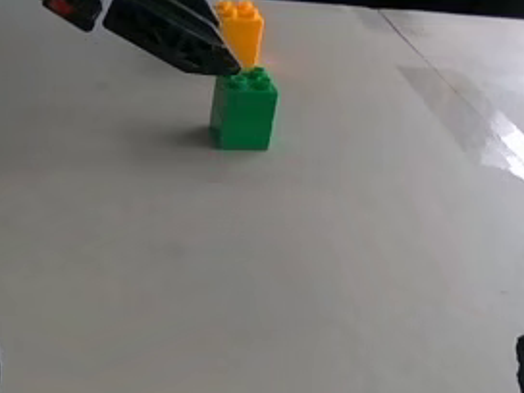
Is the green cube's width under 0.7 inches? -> No
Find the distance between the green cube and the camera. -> About 17.5 inches
